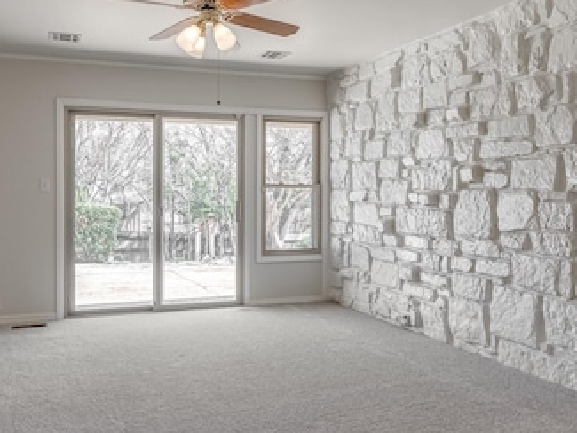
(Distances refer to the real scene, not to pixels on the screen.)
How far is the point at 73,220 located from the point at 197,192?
4.14ft

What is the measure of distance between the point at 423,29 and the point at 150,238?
3.21 metres

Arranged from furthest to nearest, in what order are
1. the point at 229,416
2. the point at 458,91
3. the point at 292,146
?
the point at 292,146
the point at 458,91
the point at 229,416

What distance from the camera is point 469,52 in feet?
14.6

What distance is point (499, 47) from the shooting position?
4.18m

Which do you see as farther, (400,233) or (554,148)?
(400,233)

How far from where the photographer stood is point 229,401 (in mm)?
3408

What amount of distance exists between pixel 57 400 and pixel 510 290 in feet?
9.76

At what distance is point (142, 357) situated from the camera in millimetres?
4274

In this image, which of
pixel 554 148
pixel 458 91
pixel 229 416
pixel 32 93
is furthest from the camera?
pixel 32 93

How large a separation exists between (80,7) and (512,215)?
3.26 metres

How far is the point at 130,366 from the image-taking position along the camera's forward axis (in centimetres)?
406

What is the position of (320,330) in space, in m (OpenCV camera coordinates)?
(0.26, 0.98, 5.17)

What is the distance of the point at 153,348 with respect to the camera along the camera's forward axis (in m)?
4.52

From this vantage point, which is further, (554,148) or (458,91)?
(458,91)

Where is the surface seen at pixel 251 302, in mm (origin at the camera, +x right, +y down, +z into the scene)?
(-403, 897, 6249)

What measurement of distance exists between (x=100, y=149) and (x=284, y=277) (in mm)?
2330

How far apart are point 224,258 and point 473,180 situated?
111 inches

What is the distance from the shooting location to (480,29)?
14.3ft

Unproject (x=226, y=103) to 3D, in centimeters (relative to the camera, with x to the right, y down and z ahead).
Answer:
(-65, -117, 612)

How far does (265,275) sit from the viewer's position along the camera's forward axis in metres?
6.32

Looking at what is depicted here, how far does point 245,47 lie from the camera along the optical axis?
204 inches

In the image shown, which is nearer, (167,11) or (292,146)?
(167,11)
